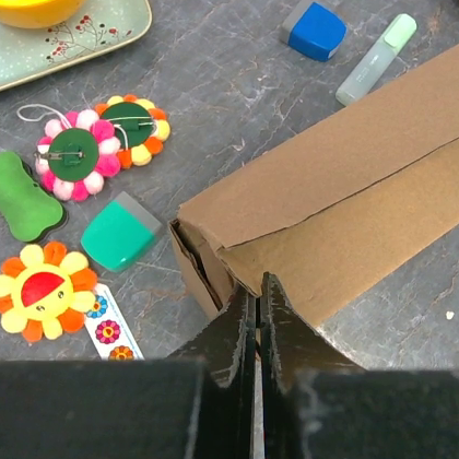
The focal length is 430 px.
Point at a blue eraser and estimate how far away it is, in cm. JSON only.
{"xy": [314, 31], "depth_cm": 38.6}
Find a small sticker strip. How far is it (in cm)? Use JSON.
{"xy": [107, 328], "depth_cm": 31.5}
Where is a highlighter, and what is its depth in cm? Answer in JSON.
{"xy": [357, 85], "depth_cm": 38.4}
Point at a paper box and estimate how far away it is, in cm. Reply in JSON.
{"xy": [314, 208], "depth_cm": 14.7}
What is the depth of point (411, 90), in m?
0.187
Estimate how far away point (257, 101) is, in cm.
38.3
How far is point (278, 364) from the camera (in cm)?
7.6
